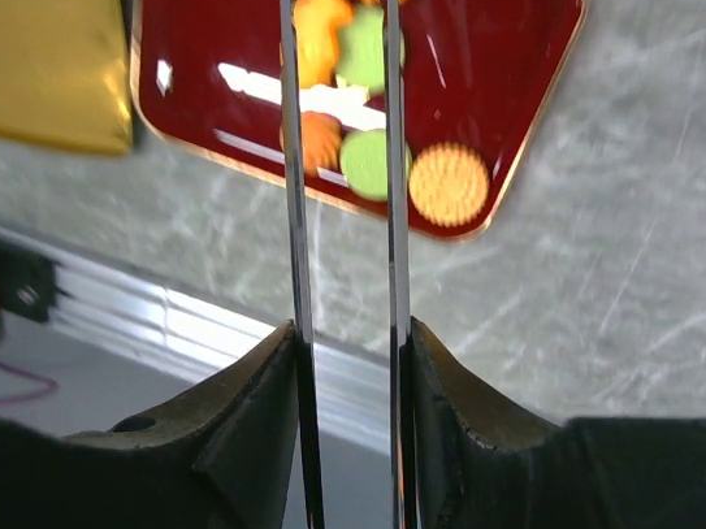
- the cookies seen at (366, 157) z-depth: 316 millimetres
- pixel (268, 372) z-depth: 105 millimetres
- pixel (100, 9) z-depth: 328 millimetres
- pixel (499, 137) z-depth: 296 millimetres
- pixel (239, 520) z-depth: 83 millimetres
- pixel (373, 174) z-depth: 319 millimetres
